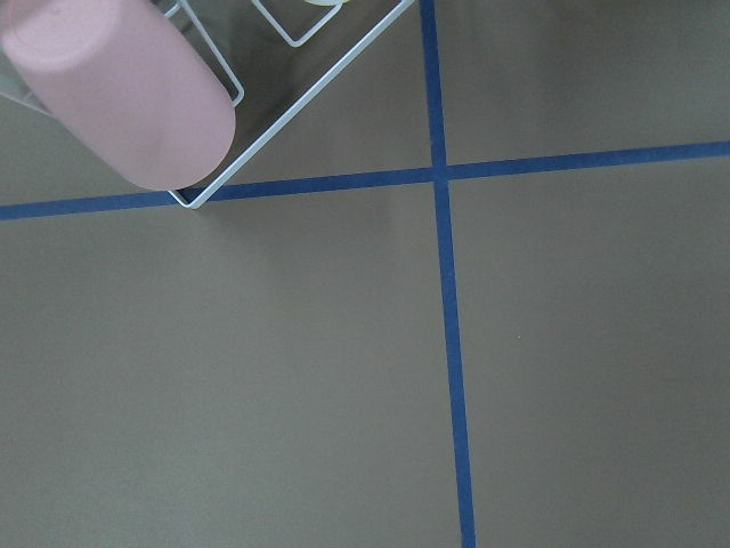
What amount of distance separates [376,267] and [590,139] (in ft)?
0.546

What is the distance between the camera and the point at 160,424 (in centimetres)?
37.6

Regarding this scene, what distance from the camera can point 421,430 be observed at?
0.369m

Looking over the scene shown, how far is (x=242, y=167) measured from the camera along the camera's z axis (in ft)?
1.197

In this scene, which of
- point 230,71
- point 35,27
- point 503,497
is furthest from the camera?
point 503,497

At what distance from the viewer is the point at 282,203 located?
1.197 feet

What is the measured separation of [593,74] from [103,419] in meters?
0.413

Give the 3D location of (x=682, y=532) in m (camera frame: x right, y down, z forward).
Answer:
(0.220, 0.177, 0.365)

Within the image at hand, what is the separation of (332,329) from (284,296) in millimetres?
40

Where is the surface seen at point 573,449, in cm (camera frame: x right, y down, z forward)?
(14.3, 11.9, 36.6)

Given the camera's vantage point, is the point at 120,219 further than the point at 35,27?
Yes

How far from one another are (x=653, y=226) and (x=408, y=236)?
16.4cm

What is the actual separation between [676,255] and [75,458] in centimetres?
44.2

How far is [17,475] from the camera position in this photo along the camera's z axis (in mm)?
382

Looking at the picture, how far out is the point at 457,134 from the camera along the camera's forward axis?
14.10 inches

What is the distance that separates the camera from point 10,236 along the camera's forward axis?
0.373m

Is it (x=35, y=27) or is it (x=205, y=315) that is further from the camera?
(x=205, y=315)

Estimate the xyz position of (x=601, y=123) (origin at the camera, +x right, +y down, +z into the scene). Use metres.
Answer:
(0.158, -0.102, 0.354)

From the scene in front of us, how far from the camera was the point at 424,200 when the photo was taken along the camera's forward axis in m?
0.361

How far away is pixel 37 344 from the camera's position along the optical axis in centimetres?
37.6

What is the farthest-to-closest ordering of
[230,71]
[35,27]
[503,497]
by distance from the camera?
[503,497] > [230,71] > [35,27]

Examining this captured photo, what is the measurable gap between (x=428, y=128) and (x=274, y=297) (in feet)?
0.512

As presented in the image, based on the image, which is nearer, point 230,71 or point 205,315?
point 230,71
